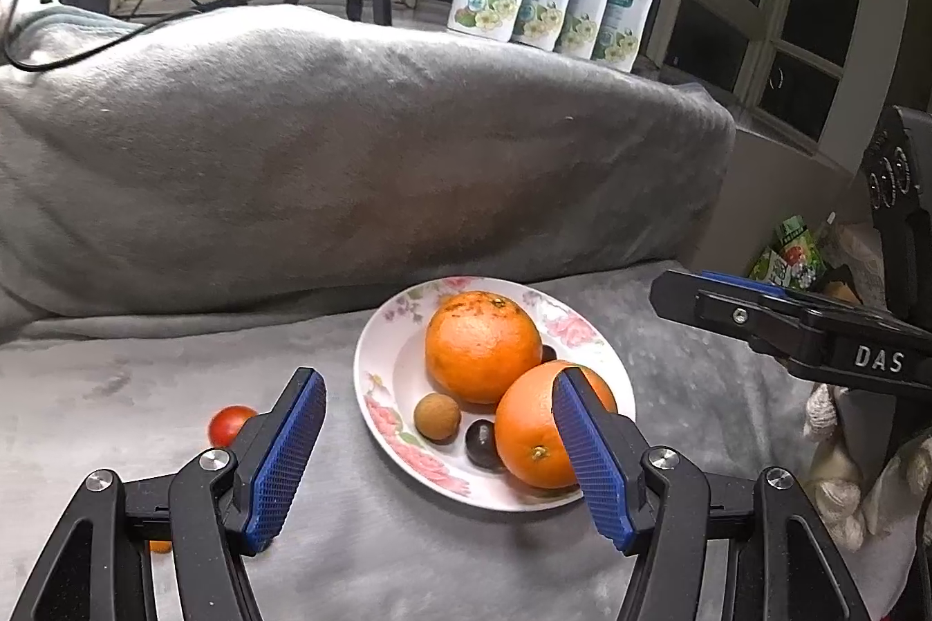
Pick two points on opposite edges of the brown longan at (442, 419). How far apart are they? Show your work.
Real size ≈ 2.6 cm
Edges: (413, 412), (460, 424)
Size in pixels = √((460 − 413)² + (424 − 412)²) = 49 px
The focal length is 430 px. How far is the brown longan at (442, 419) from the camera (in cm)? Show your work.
Distance = focal length × real size ÷ size in pixels = 430 × 2.6 ÷ 49 = 22.8 cm
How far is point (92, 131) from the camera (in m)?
0.16
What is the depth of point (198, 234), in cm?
22.2
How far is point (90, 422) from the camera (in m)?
0.18
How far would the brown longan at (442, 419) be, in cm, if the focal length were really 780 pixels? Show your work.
Distance = focal length × real size ÷ size in pixels = 780 × 2.6 ÷ 49 = 41.4 cm
